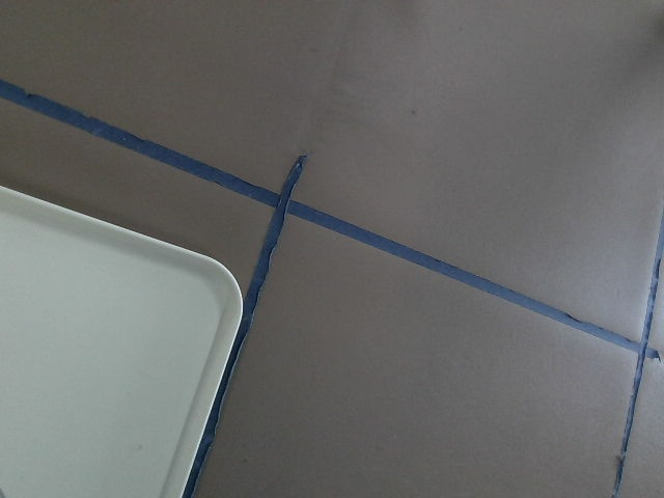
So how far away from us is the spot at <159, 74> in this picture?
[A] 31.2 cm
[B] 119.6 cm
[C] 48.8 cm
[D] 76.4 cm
A

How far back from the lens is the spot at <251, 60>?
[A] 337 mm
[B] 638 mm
A

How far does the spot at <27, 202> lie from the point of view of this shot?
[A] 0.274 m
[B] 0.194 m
A

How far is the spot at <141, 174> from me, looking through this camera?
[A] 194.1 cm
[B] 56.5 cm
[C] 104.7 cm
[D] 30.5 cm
D

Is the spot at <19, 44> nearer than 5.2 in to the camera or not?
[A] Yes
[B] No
B

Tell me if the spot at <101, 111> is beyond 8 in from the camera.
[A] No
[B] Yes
B

